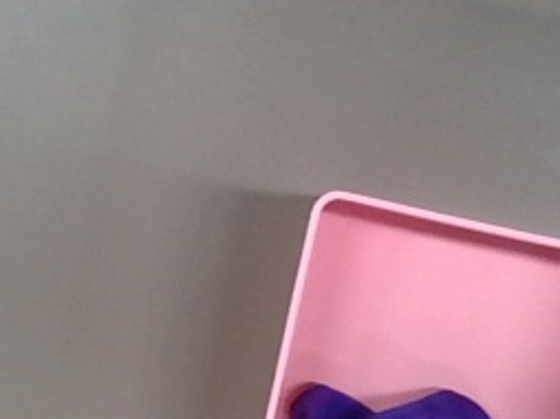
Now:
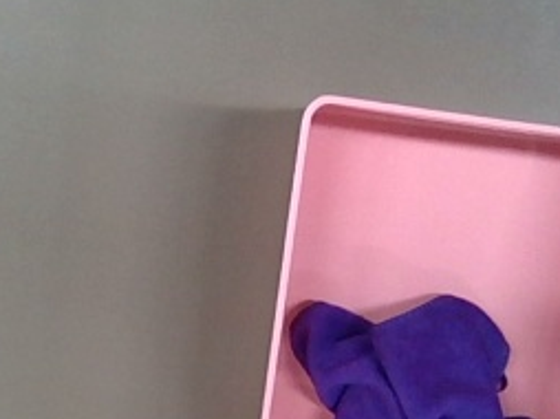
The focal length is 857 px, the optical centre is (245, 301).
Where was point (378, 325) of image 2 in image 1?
[376, 414]
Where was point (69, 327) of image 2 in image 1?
[75, 385]
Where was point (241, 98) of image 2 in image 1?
[261, 181]
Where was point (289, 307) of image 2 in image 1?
[291, 388]
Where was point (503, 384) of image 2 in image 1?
out of view
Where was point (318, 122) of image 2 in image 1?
[331, 213]
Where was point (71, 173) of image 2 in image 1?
[92, 238]
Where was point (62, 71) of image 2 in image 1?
[93, 142]
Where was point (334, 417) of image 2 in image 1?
out of view
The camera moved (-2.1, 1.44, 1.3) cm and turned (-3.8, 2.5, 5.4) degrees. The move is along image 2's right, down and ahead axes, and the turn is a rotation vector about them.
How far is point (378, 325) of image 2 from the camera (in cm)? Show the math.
In image 1: (376, 414)
Lens distortion: small
Without the rotation = (376, 414) rotated by (3.8, -2.5, -5.4) degrees = (345, 345)
Disparity in x = 345 - 378 = -33 px
Pixels from centre = 345 - 245 = 100 px
Depth = (focal length * move right - pixels from centre * move ahead) / disparity = (857 * (-2.1) - 100 * 1.3) / (-33) = (-1799.7 - 130) / (-33) = -1929.7 / (-33) = 58.5 cm
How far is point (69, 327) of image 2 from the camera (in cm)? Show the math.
In image 1: (75, 385)
Lens distortion: small
Without the rotation = (75, 385) rotated by (3.8, -2.5, -5.4) degrees = (43, 346)
Disparity in x = 43 - 69 = -26 px
Pixels from centre = 43 - 245 = -202 px
Depth = (focal length * move right - pixels from centre * move ahead) / disparity = (857 * (-2.1) - (-202) * 1.3) / (-26) = (-1799.7 - (-262.6)) / (-26) = -1537.1 / (-26) = 59.1 cm
